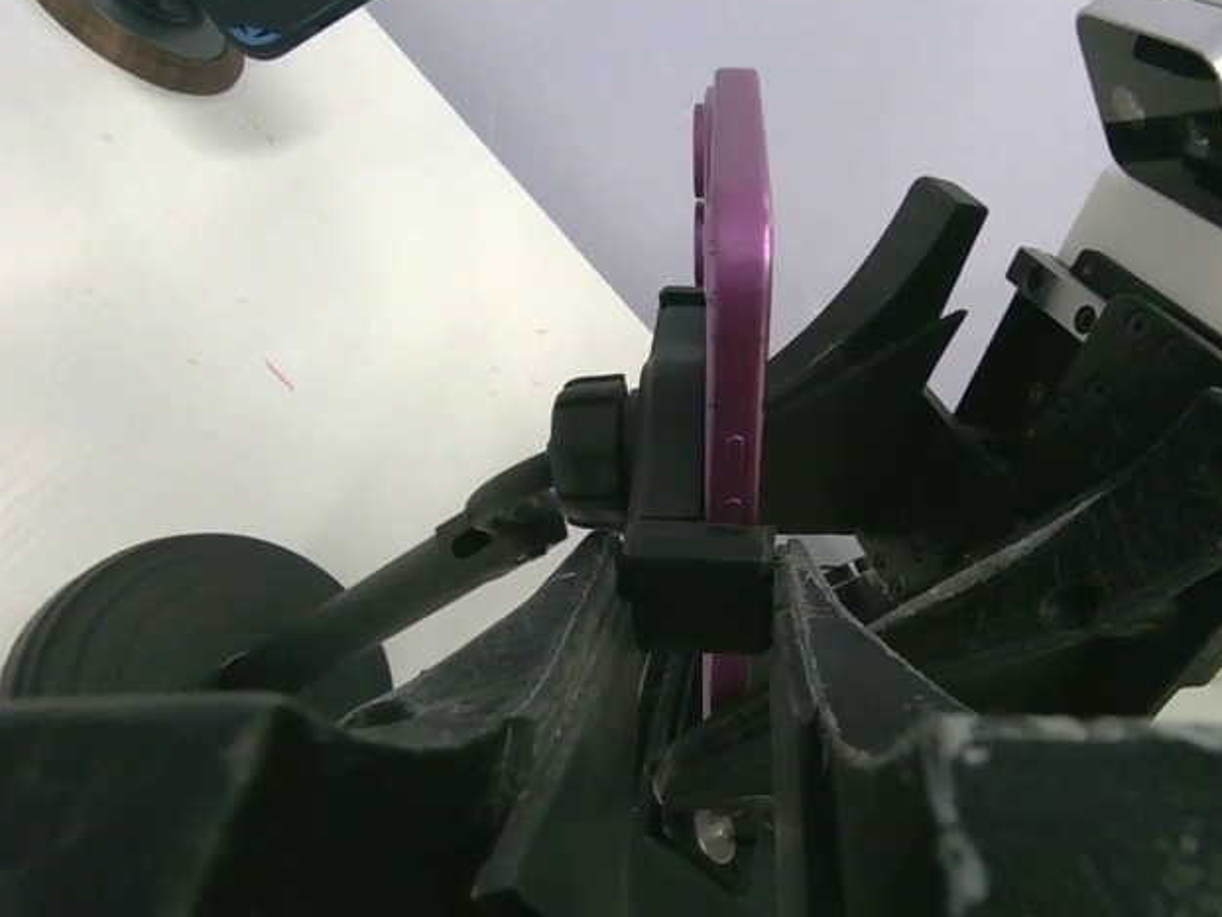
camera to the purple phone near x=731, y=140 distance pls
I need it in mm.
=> That's 116 millimetres.
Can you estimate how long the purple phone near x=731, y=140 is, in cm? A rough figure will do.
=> Somewhere around 7 centimetres.
